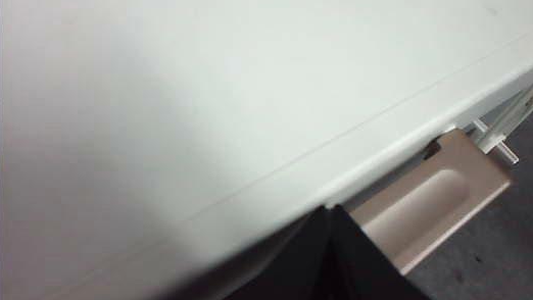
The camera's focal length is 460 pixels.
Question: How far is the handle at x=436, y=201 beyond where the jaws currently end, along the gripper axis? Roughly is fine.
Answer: around 2 cm

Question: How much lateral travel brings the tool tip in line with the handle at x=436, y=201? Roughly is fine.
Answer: right 3 cm

